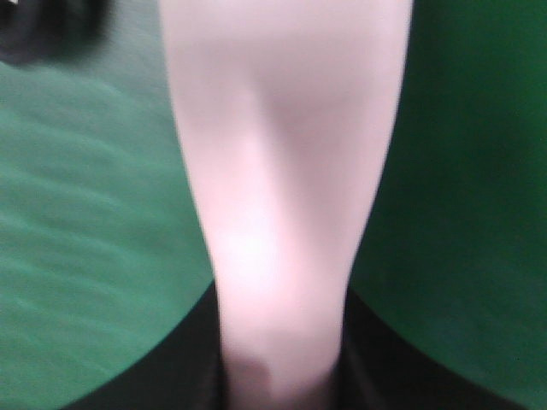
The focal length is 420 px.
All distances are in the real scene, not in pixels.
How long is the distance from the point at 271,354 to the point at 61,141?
0.117 metres

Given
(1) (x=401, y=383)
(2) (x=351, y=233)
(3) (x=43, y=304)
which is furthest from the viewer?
(3) (x=43, y=304)

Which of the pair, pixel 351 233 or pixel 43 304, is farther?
pixel 43 304

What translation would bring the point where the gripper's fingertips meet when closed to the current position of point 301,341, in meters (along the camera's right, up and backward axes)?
(0.005, 0.002, 0.041)

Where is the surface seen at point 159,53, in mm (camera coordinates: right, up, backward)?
(-38, 46, -141)

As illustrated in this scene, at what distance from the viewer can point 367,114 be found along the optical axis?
81mm

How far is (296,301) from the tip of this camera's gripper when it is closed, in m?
0.027

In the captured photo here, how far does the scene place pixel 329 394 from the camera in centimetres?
6.4

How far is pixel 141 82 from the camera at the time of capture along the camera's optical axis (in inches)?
5.72

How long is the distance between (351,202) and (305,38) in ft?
0.106

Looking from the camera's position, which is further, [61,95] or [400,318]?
[400,318]

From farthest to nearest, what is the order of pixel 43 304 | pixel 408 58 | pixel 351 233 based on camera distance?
pixel 43 304 → pixel 408 58 → pixel 351 233

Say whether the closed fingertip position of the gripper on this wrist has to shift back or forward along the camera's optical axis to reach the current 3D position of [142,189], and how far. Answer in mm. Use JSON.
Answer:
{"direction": "forward", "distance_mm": 41}

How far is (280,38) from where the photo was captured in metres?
0.071

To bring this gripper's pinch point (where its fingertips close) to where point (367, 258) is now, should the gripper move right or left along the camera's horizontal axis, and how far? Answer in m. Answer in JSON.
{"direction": "right", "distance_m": 0.038}

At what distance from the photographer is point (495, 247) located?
17.1 centimetres

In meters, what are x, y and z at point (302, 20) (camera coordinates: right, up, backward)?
(0.005, 0.028, -0.069)

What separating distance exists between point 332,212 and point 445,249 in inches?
4.28

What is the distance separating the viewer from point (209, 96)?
0.079 metres

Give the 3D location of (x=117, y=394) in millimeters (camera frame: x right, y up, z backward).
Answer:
(-24, -31, -64)

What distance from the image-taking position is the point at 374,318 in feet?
0.298

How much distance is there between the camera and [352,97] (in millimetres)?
77

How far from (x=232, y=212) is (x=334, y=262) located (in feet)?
0.073

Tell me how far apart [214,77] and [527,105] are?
0.121 metres

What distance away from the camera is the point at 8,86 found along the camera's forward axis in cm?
14.6

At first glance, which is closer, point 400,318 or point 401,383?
point 401,383

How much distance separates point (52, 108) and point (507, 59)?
15.6 centimetres
